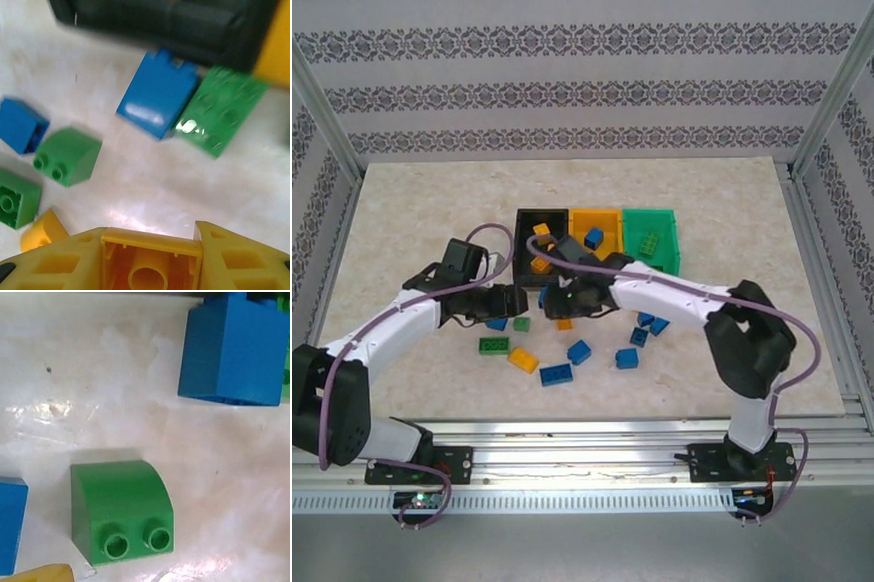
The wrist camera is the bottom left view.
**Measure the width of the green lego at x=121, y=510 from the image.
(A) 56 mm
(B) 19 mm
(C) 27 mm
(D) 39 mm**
(D) 39 mm

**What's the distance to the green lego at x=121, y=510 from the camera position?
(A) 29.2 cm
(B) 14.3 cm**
(B) 14.3 cm

